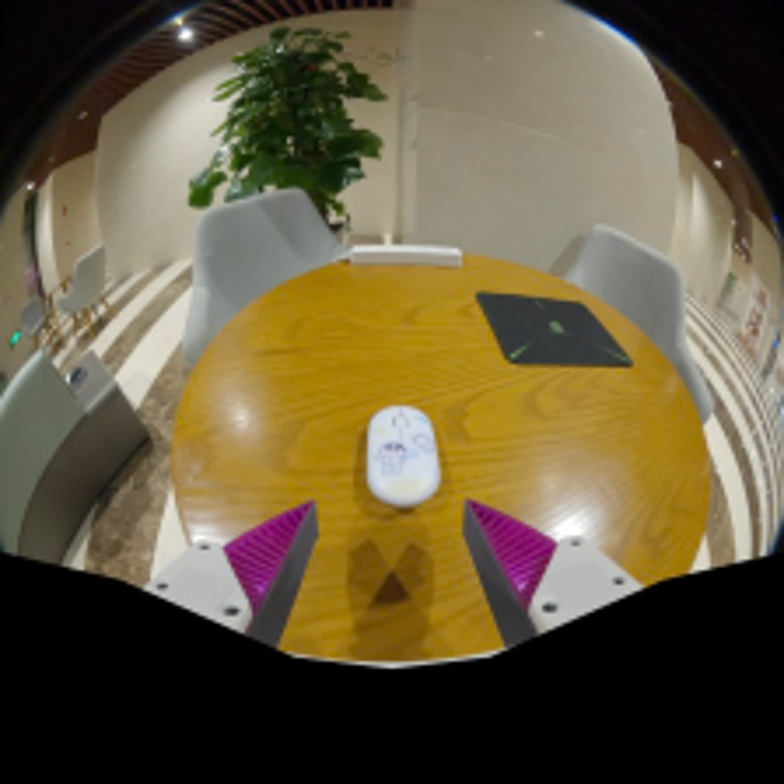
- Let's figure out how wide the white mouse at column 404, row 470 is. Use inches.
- 2.2 in
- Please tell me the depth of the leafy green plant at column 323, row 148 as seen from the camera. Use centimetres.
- The camera is 117.6 cm from the leafy green plant at column 323, row 148.
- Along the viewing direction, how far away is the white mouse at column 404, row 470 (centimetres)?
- Roughly 23.9 cm.
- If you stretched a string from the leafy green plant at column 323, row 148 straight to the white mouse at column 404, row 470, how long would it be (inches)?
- Around 65.2 in.
